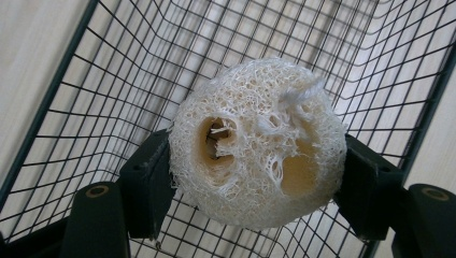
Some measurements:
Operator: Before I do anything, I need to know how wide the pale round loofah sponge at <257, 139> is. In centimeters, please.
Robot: 6.0 cm.
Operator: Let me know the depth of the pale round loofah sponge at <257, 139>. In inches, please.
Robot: 3.1 in.
